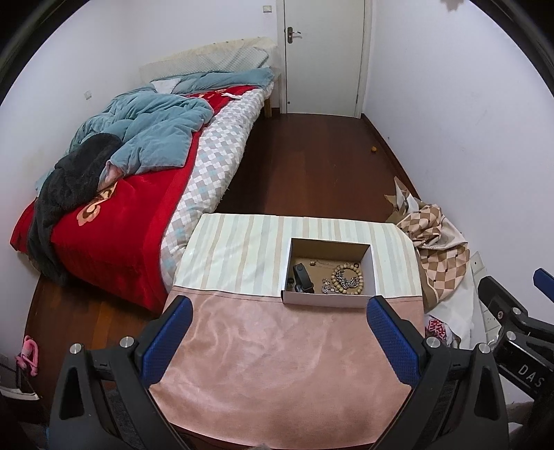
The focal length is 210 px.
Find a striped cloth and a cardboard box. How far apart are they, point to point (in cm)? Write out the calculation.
Striped cloth: pixel (237, 253), depth ≈ 50.0 cm
Cardboard box: pixel (329, 253), depth ≈ 46.7 cm
Offset in the image plane ≈ 21.3 cm
Depth offset = 50.0 - 46.7 = 3.3 cm
Distance = √(offset in the image plane² + depth offset²) = √(21.3² + 3.3²) = 21.6 cm
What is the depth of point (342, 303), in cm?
39.0
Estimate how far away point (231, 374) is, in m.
0.333
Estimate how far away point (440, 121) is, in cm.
79.7
